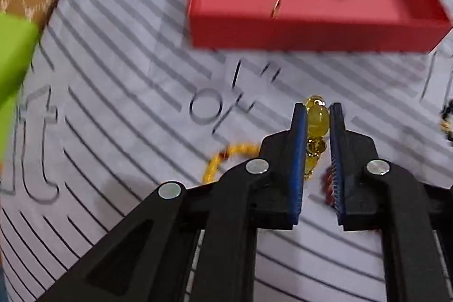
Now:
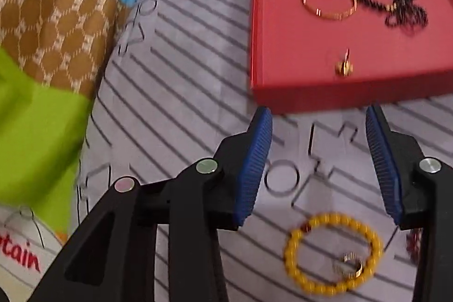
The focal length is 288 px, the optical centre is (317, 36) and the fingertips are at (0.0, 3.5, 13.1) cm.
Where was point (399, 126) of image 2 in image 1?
[321, 72]
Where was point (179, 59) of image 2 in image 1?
out of view
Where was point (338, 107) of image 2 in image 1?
[265, 48]
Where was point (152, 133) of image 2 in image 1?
[93, 60]
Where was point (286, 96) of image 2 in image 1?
[218, 28]
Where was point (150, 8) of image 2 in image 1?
out of view
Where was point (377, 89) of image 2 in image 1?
[302, 36]
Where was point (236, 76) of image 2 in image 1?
[176, 14]
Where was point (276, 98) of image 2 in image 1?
[209, 30]
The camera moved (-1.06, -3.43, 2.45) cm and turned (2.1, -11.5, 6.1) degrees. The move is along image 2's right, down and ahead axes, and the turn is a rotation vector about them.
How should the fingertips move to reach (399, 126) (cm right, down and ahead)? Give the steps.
In image 1: (321, 72)
Lens distortion: too large to triangulate
Depth ≈ 21.4 cm
Right of the camera ≈ 6.6 cm
Down from the camera ≈ 7.1 cm
From the fingertips = (right, down, depth) − fingertips = (6.6, 7.1, 21.4) − (0.0, 3.5, 13.1) = (6.6, 3.6, 8.3) cm
Between the fingers? no
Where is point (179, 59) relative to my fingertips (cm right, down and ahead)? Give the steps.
In image 1: out of view, so can't triangulate
Depth ≈ 24.2 cm
Right of the camera ≈ -12.7 cm
Down from the camera ≈ 2.1 cm
From the fingertips = (right, down, depth) − fingertips = (-12.7, 2.1, 24.2) − (0.0, 3.5, 13.1) = (-12.7, -1.4, 11.1) cm
Between the fingers? no
